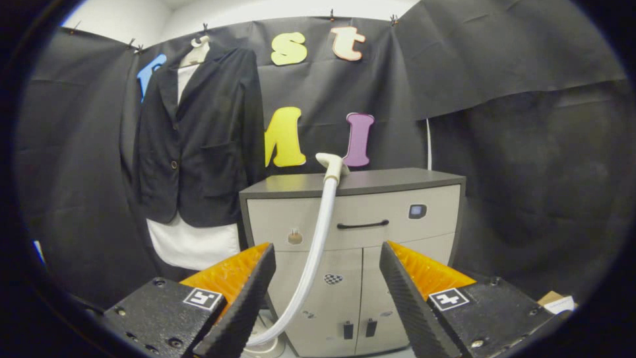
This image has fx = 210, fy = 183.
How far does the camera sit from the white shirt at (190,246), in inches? Approx. 19.3 inches
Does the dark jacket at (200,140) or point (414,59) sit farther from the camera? Point (414,59)
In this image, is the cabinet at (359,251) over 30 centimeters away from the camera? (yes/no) Yes
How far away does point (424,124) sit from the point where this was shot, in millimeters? Approx. 1034 millimeters
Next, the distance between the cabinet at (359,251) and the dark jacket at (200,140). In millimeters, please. Approx. 526 millimeters
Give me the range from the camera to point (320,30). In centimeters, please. Approx. 98.6 centimeters
